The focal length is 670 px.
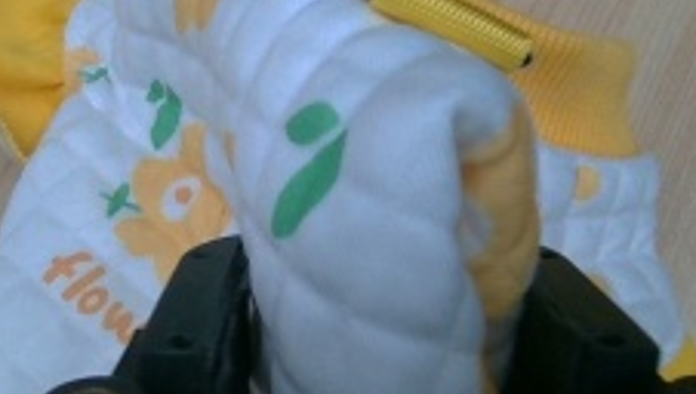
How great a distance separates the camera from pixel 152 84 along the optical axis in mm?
124

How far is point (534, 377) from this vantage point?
83 millimetres

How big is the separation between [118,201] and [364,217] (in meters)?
0.066

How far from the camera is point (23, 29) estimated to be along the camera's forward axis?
0.161 metres

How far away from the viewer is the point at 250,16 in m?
0.088

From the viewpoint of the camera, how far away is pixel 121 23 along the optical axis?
13.4 cm

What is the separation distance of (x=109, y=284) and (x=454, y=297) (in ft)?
0.211

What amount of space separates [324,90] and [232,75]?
17mm

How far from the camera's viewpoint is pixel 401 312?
0.224 feet

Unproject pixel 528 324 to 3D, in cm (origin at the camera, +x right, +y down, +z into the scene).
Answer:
(2.3, 1.6, 8.5)

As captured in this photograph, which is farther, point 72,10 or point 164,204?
point 72,10

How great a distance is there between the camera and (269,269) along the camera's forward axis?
77 mm

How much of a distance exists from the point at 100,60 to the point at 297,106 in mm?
82

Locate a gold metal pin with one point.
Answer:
(445,16)

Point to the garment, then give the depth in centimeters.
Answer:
(371, 192), 6.9 centimeters

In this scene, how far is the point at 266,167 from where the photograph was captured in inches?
3.06

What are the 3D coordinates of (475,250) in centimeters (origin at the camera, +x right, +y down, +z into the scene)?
(1.4, 0.6, 7.4)

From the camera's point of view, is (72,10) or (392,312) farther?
(72,10)

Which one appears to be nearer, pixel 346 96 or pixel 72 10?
pixel 346 96
